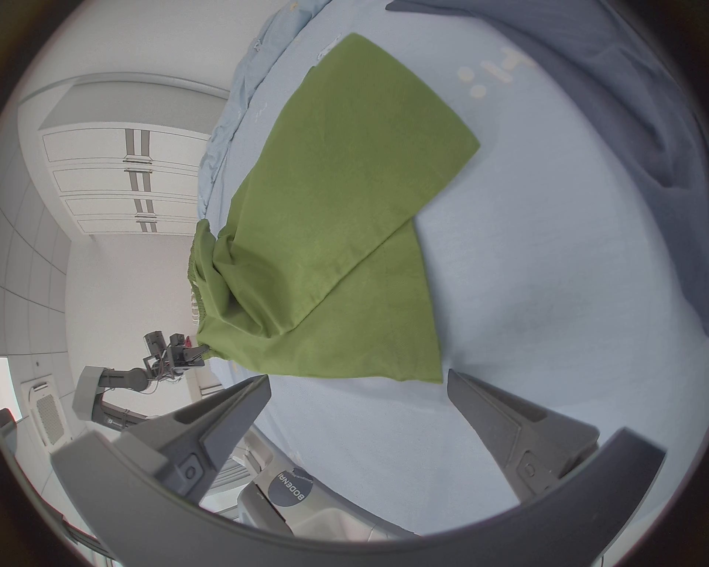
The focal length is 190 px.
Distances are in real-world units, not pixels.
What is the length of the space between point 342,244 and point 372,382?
9.5 cm

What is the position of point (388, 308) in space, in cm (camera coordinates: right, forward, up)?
(2.0, 10.8, -1.4)

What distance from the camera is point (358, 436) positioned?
13.1 cm

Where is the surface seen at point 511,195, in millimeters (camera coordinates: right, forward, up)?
(69, 64, 39)

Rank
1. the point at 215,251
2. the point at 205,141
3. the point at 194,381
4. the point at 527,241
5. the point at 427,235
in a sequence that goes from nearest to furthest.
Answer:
the point at 527,241 → the point at 427,235 → the point at 215,251 → the point at 205,141 → the point at 194,381

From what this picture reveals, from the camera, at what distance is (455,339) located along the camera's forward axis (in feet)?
0.278

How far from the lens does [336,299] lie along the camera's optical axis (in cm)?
13.7

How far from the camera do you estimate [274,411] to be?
0.251 meters

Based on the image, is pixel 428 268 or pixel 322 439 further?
pixel 322 439

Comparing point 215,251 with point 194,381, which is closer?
point 215,251

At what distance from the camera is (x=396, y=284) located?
0.105m

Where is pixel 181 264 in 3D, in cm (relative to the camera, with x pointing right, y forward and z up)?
(-231.5, 203.6, 26.6)

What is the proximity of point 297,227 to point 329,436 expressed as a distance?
7.67 inches

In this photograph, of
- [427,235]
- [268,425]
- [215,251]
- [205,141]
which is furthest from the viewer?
[205,141]

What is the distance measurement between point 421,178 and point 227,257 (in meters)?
0.208

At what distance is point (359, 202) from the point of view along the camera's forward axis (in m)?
0.112

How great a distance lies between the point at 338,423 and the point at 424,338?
0.121 metres

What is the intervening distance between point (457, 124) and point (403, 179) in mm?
41

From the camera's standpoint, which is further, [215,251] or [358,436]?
[215,251]

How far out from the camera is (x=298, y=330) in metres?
0.170

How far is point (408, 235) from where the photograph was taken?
0.327 feet

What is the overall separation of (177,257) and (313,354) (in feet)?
9.585

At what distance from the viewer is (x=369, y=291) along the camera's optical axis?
11.7 cm
